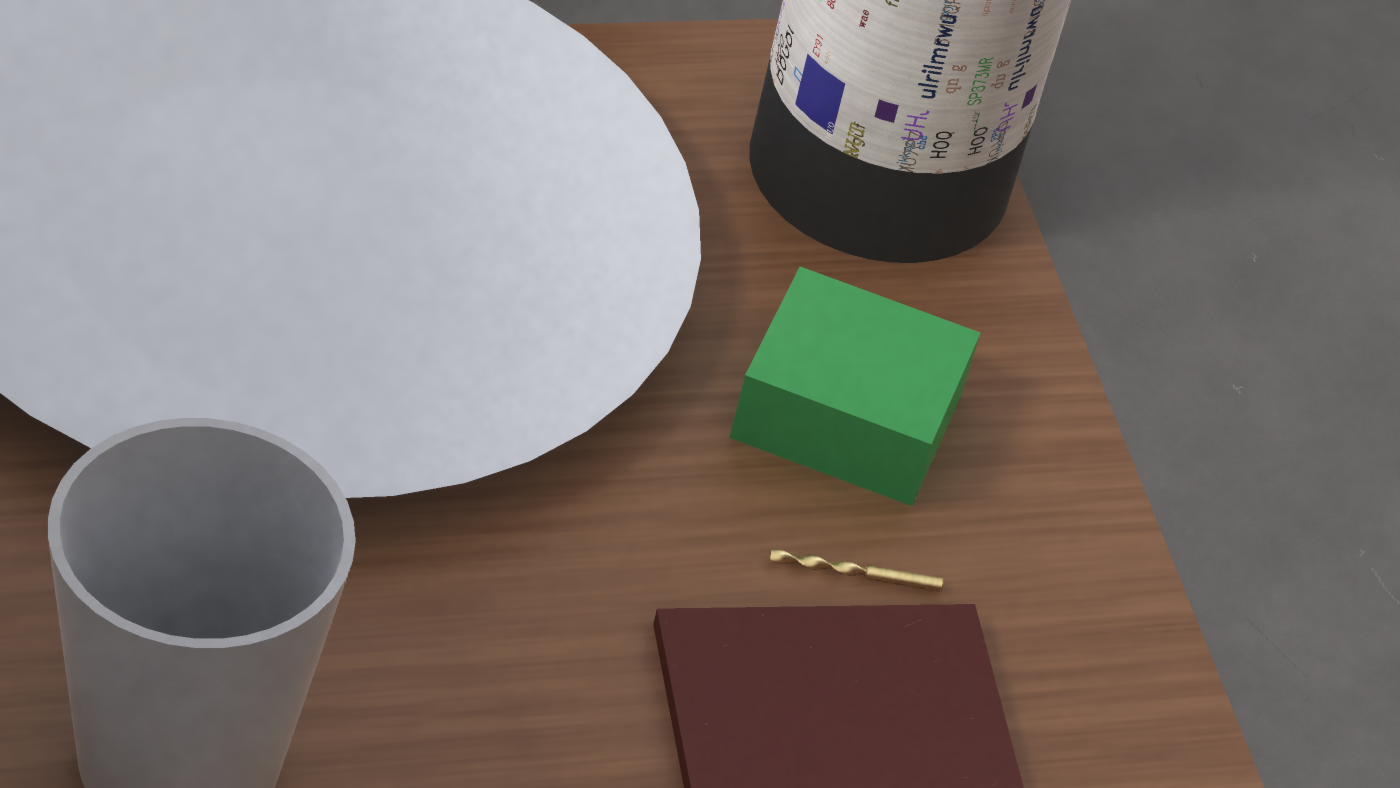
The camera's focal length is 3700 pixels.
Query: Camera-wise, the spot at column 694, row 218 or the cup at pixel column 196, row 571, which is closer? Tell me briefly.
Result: The cup at pixel column 196, row 571 is nearer the lens.
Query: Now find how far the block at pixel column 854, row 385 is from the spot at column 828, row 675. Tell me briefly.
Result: The distance is about 0.099 metres.
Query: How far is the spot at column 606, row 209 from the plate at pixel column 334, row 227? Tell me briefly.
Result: Around 0.086 metres, point to point.
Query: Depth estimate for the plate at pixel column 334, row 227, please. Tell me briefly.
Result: The depth is 1.159 metres.
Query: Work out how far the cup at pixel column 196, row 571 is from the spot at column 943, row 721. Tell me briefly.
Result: They're about 0.218 metres apart.
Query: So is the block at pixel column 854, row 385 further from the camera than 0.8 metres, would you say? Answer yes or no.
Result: yes
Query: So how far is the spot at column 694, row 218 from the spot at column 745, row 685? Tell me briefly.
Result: approx 0.177 metres
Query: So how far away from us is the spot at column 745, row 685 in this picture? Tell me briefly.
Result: Somewhere near 1.054 metres.
